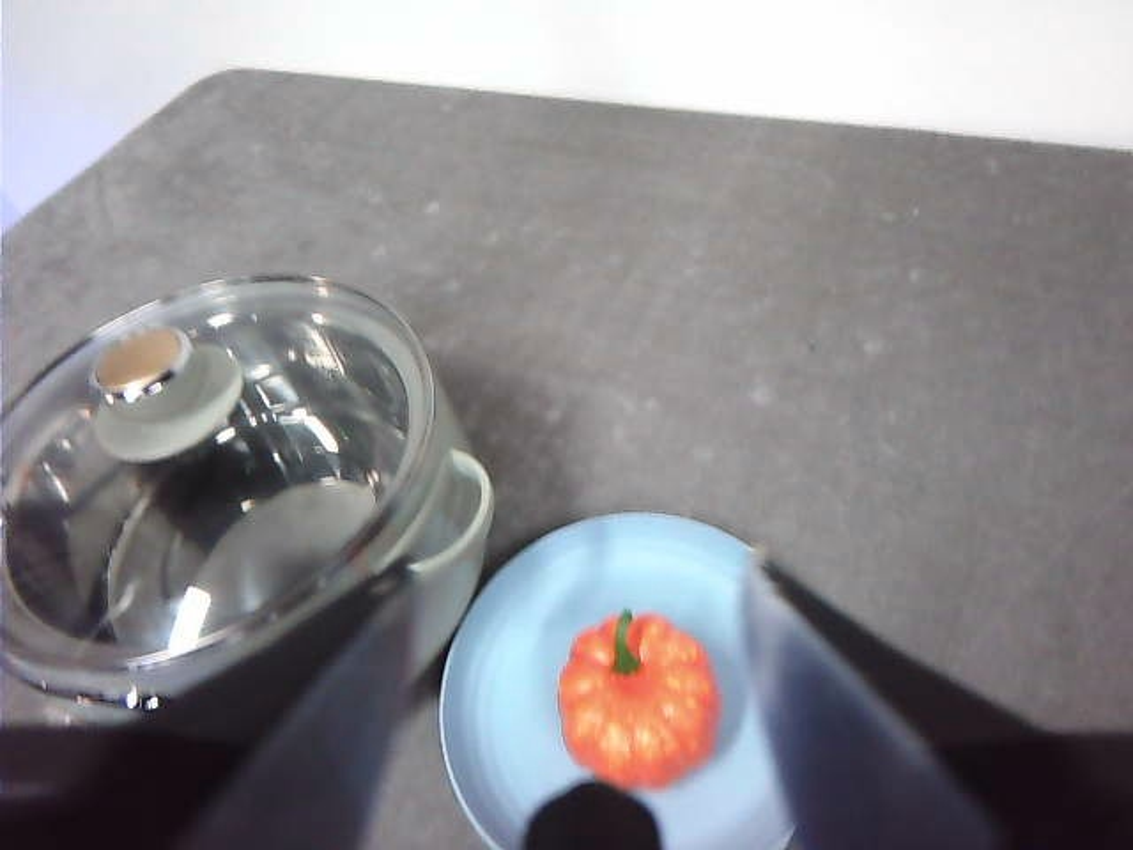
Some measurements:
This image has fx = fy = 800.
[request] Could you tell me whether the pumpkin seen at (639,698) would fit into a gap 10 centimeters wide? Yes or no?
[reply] yes
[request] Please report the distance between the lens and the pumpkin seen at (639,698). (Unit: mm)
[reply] around 366 millimeters
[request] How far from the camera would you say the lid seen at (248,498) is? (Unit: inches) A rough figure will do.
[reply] around 20 inches
